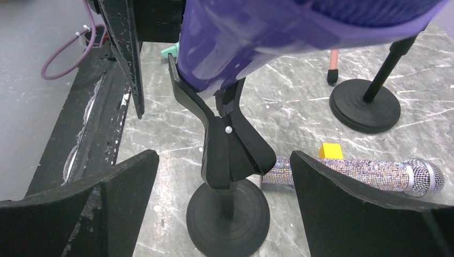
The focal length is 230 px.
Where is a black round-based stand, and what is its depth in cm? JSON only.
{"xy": [227, 216], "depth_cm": 30.4}
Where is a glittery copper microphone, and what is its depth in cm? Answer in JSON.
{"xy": [411, 176], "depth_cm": 29.1}
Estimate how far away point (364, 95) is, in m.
0.396
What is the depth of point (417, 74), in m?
0.456
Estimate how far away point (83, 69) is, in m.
0.487
